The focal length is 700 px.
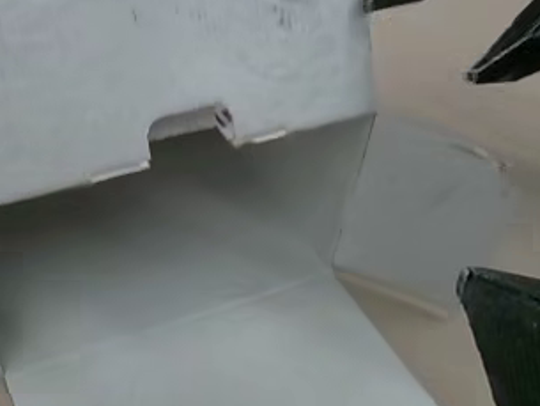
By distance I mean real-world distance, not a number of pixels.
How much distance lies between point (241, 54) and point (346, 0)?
4.3cm

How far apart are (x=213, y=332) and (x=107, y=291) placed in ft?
0.15

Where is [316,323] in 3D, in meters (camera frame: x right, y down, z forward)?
(0.018, 0.048, 0.278)

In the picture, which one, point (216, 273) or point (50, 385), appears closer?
point (50, 385)

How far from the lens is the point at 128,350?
0.835 feet

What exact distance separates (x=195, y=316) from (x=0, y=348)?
0.07 metres

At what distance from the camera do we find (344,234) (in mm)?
315

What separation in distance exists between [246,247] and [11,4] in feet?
0.51

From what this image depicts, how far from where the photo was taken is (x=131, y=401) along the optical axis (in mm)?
238

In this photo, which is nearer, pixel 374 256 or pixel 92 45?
pixel 92 45

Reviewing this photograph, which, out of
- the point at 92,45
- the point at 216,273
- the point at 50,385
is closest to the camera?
the point at 92,45

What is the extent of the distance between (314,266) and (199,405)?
0.09 meters

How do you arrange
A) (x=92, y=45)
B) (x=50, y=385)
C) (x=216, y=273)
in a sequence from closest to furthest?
(x=92, y=45)
(x=50, y=385)
(x=216, y=273)

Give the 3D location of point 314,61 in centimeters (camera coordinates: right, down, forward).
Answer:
(1.4, -4.7, 23.6)

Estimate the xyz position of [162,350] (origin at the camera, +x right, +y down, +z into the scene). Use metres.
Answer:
(-0.041, 0.055, 0.257)

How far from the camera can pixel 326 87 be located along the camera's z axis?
0.24 m

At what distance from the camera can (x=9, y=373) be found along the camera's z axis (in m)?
0.24

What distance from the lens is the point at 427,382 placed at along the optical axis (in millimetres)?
263

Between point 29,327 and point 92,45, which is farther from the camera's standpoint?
point 29,327

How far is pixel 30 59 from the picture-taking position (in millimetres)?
185

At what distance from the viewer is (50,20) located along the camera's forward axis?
0.19 metres

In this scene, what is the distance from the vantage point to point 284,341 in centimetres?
26.8

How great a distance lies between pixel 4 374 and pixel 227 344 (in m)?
0.08
